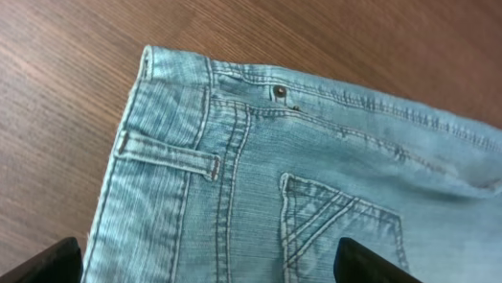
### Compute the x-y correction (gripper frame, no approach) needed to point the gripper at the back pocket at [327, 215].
73 millimeters to the right, 53 millimeters down

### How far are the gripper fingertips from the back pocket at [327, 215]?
122 millimeters

